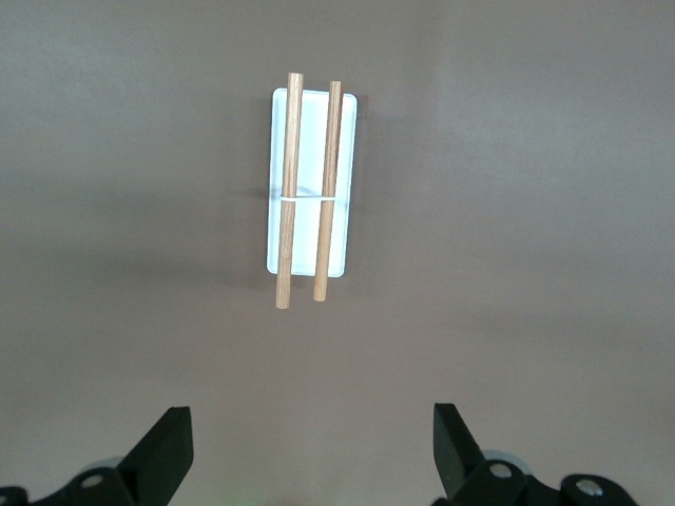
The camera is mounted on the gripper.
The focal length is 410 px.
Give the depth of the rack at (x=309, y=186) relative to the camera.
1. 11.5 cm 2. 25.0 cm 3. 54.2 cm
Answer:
3
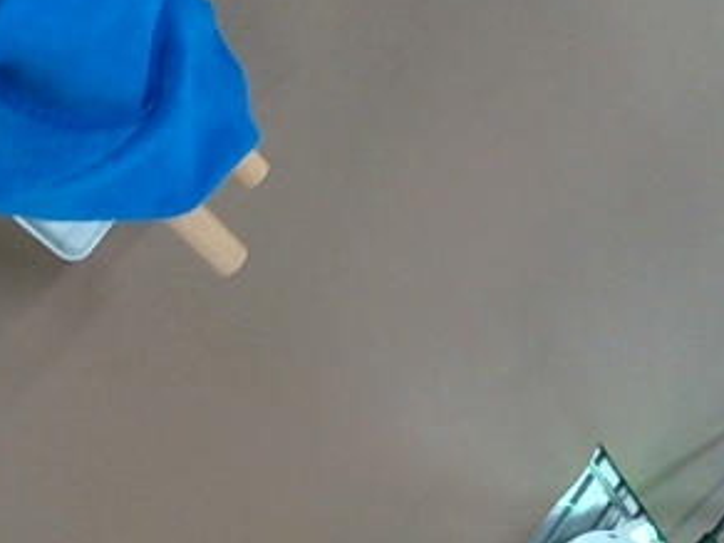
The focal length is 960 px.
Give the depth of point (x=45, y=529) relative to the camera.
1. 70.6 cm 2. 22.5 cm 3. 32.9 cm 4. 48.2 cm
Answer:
4
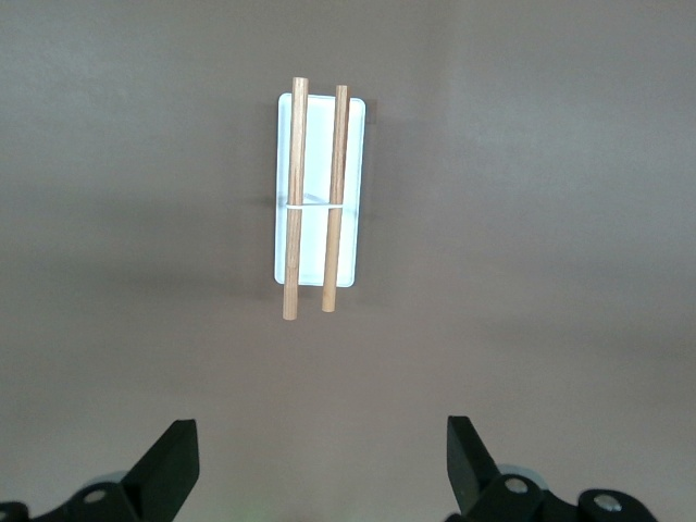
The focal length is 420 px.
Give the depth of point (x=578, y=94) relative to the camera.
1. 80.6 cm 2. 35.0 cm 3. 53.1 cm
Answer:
3
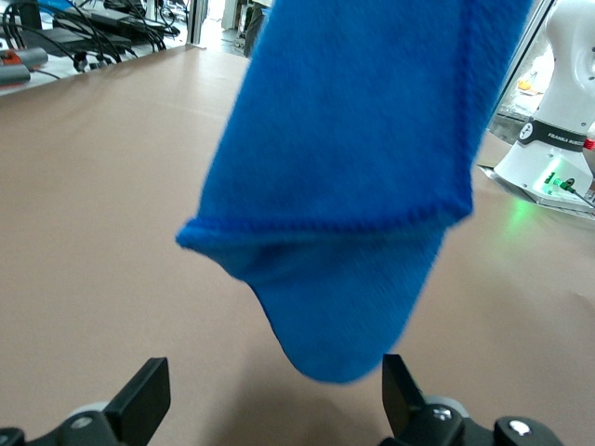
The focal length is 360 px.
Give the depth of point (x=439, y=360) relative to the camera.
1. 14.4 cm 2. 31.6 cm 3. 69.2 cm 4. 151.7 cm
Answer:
2
